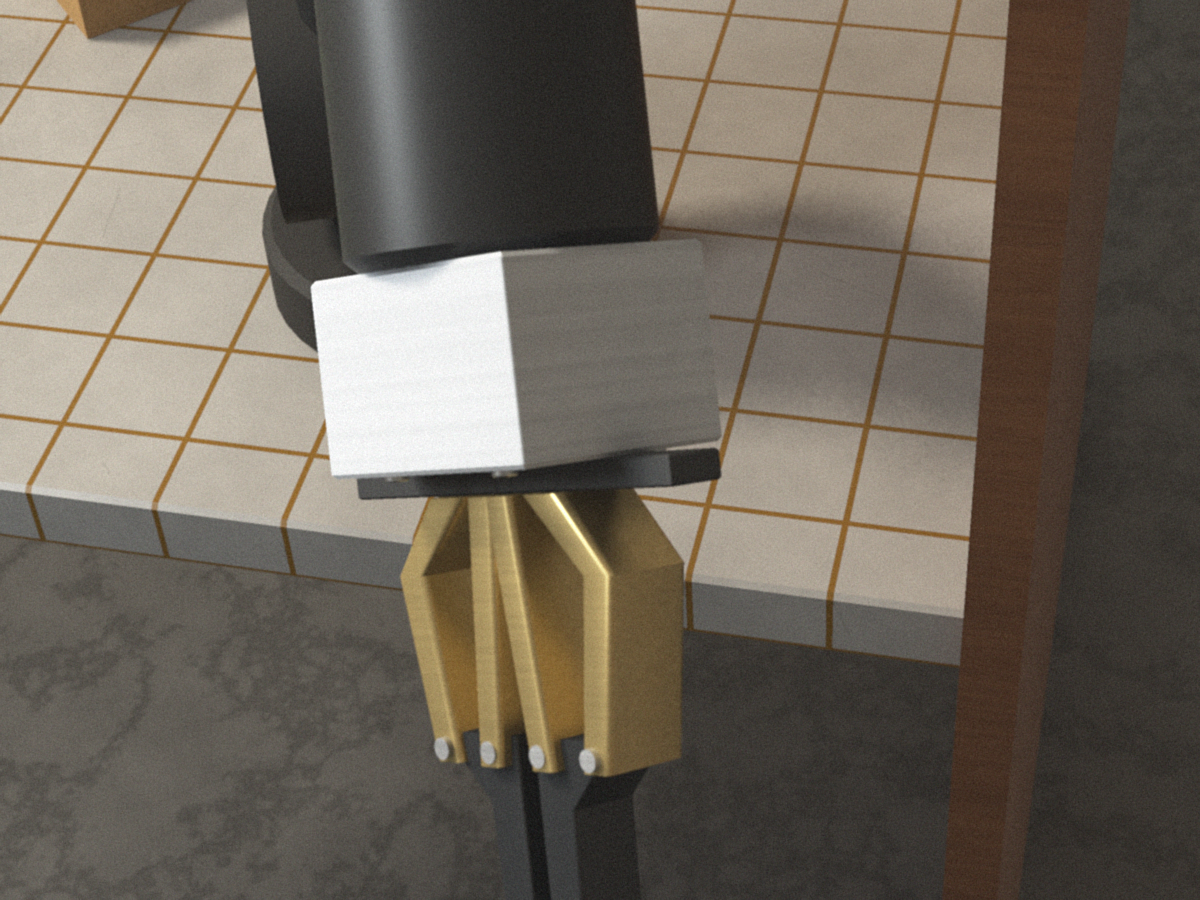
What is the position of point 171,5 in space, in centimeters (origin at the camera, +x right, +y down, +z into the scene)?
(-19.0, -19.7, 107.8)

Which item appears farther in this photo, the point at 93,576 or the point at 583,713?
the point at 93,576

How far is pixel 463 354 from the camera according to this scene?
45.2 cm

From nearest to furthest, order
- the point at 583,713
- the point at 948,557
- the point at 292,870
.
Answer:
1. the point at 583,713
2. the point at 948,557
3. the point at 292,870

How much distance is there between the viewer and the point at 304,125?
0.83m

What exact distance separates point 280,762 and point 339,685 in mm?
86

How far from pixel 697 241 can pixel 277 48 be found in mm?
383

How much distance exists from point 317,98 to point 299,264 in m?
0.09

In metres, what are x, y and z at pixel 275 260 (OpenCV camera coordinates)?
(-0.121, -0.070, 0.902)

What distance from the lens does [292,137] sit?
2.721 ft

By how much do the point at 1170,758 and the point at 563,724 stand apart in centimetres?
146.6

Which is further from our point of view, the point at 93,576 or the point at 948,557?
the point at 93,576

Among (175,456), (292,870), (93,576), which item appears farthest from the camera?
(93,576)

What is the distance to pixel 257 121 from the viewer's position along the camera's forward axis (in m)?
1.02

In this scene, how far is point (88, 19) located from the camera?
1059 millimetres

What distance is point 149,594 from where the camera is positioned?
203.7cm

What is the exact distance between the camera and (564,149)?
452 mm

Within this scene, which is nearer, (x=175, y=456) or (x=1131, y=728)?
(x=175, y=456)

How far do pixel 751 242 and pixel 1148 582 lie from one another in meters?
1.13

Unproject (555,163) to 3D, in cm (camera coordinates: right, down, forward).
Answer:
(-0.8, -5.3, 45.1)

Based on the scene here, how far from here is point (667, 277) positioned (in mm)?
468

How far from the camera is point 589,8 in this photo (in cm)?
45.6

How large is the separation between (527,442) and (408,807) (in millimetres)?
1455
